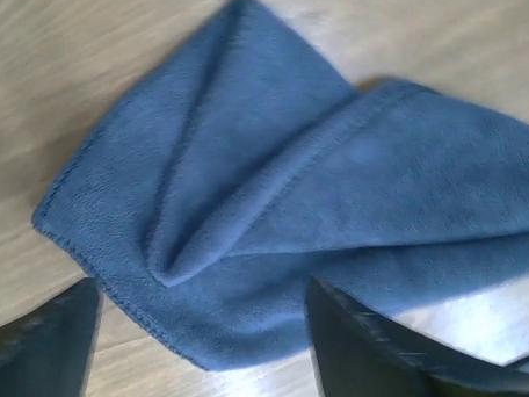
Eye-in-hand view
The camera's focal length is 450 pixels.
> Are the gripper fingertips closer than 6 centimetres to the blue cloth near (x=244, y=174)? True or false?
false
